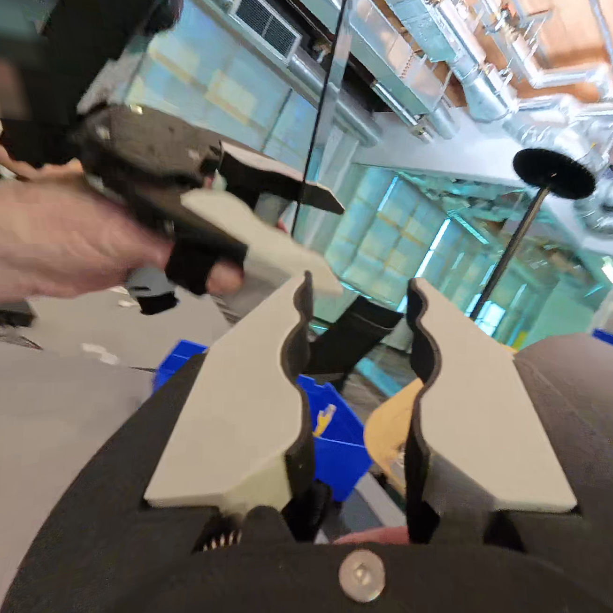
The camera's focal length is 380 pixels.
How distant is pixel column 473, row 67 from the grey table located at column 7, row 402? Answer in feet. Roughly is fine. Leave out the unit.
11
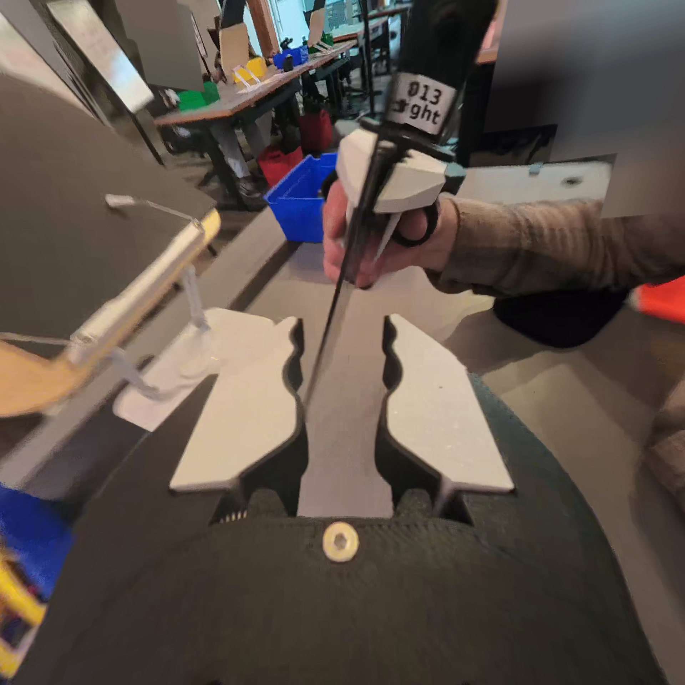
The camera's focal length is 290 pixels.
How distant is the blue bin located at column 300, row 207 from the grey table located at column 426, row 307? Answer in feet. Roughly is fine. Leave out the unit.
1
